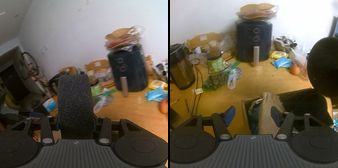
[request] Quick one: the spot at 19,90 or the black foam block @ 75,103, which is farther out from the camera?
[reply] the spot at 19,90
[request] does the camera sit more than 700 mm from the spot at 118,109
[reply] no
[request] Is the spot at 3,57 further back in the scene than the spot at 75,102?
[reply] yes
